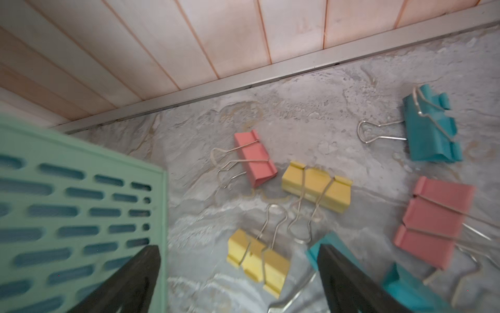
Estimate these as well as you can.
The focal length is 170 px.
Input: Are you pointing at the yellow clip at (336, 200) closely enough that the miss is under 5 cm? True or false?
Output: False.
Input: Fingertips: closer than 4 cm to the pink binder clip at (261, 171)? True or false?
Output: False.
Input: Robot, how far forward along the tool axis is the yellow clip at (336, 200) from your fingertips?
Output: 4.1 cm.
